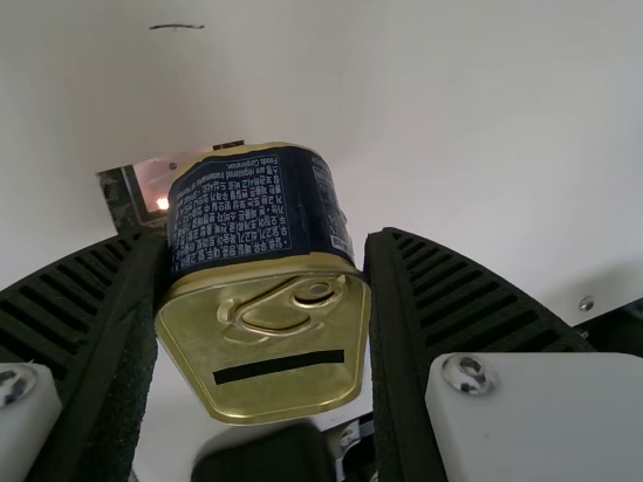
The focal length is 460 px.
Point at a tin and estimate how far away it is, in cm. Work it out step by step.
Pixel: (287, 384)
Edges: (263, 144), (263, 422)
Apparent size = 422 - 144 = 278 px
Real size: about 8.4 cm
Distance = focal length * real size / apparent size = 460 * 8.4 / 278 = 13.9 cm
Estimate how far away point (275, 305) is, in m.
0.116
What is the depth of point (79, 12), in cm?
18.0
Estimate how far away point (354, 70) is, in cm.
22.6
